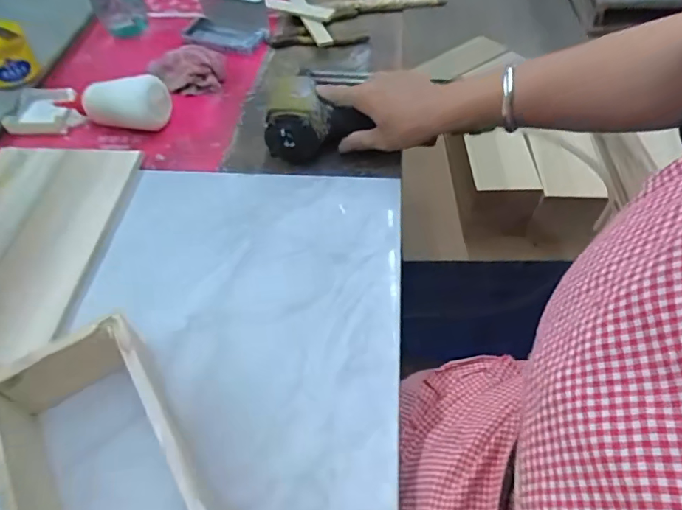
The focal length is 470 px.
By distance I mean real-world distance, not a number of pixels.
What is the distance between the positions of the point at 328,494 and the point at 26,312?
0.37 meters

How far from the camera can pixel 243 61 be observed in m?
0.69

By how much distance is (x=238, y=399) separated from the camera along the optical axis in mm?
371

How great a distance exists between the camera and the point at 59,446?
355mm

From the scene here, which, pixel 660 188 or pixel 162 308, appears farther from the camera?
pixel 162 308

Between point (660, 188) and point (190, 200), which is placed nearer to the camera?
point (660, 188)

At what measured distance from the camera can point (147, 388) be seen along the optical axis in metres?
0.32

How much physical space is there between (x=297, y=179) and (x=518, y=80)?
9.42 inches

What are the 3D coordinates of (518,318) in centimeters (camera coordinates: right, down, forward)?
(31.2, 11.2, 83.6)

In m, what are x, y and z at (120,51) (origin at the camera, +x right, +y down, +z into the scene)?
(-0.352, -0.325, 0.759)

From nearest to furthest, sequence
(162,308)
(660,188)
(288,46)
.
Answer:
(660,188) < (162,308) < (288,46)

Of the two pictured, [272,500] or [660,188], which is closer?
[660,188]

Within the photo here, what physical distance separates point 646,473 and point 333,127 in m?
0.45

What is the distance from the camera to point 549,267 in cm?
78.4

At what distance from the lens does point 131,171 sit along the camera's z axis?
547 mm

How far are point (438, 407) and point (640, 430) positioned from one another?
264mm

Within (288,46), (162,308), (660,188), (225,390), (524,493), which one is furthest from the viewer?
(288,46)

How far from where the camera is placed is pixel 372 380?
1.247ft

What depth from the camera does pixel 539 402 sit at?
186mm

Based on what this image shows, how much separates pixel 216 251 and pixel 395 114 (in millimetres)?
226

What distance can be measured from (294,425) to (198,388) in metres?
0.08

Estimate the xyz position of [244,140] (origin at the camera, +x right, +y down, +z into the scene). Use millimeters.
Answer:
(-118, -140, 581)

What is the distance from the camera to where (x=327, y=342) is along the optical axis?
1.311ft
